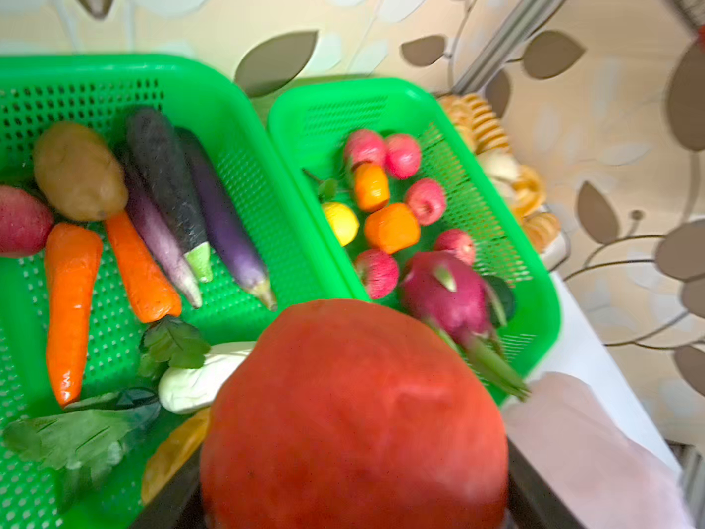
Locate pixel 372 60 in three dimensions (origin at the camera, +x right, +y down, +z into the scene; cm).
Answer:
(2.9, -27.3, 46.6)

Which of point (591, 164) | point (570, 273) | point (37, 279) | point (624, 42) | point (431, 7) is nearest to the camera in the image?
point (37, 279)

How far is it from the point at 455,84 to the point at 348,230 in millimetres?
451

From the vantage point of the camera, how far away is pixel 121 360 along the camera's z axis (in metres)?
0.288

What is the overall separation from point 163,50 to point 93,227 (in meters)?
0.166

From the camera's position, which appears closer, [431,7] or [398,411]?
[398,411]

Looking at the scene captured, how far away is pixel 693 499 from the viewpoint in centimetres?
52.1

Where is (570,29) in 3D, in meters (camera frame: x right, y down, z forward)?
(0.349, -0.351, 0.515)

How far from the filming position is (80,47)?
0.888ft

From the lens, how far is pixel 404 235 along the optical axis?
391 millimetres

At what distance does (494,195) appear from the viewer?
433 millimetres

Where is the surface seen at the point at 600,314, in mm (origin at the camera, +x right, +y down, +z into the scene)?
(468, 87, 620)

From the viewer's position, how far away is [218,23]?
0.311 m

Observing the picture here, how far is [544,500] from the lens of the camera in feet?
0.206

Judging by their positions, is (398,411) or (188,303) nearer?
(398,411)

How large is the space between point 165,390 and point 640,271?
69.8 centimetres

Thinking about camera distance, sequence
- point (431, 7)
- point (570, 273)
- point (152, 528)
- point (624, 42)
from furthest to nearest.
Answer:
point (570, 273), point (624, 42), point (431, 7), point (152, 528)

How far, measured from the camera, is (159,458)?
234 millimetres

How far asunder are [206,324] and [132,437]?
0.318 feet

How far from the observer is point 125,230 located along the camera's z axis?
299mm

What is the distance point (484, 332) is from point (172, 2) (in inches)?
16.00

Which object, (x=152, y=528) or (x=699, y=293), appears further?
(x=699, y=293)

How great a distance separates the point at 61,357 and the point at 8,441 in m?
0.054
